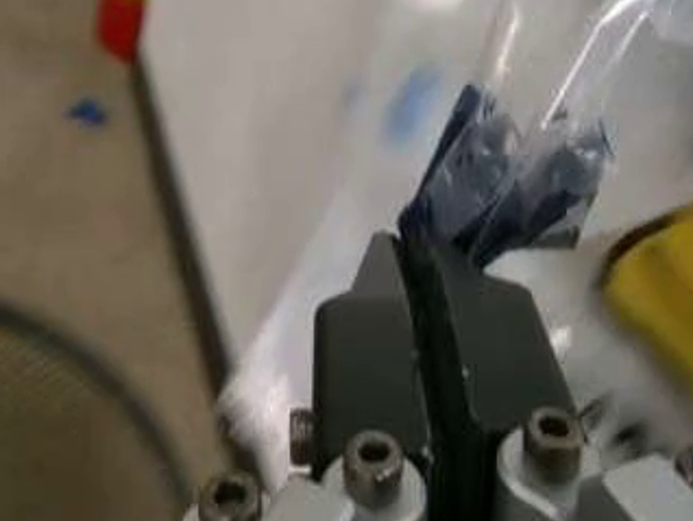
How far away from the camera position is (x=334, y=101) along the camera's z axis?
509 millimetres

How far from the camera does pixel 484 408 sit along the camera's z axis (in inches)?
3.83

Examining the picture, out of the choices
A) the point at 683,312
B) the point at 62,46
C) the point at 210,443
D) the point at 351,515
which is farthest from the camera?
the point at 62,46

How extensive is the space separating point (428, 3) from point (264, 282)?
35.3 centimetres

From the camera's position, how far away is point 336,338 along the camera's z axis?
0.11 meters

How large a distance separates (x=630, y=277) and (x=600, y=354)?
2.6cm

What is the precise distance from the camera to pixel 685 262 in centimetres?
23.9

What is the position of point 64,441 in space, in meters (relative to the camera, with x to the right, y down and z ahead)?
(-0.130, 0.062, 0.320)

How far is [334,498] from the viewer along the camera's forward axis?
7.9cm

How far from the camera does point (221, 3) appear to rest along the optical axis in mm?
703

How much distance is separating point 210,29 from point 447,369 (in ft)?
2.18

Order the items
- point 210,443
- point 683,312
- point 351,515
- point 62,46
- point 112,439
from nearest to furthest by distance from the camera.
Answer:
point 351,515
point 683,312
point 112,439
point 210,443
point 62,46

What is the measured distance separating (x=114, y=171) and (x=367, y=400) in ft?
2.62

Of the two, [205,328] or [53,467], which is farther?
[205,328]

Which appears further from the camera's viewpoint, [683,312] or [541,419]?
[683,312]

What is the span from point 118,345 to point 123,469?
38.3 cm

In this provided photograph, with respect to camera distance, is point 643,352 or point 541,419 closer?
point 541,419

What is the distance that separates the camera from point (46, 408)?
1.037 ft

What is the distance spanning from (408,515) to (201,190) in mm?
671

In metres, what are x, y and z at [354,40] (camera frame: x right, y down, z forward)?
(0.004, -0.113, 0.487)

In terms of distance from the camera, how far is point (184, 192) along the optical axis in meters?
0.78

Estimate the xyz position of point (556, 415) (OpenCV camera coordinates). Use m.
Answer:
(0.028, 0.015, 0.094)

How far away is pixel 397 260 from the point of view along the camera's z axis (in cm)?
13.6
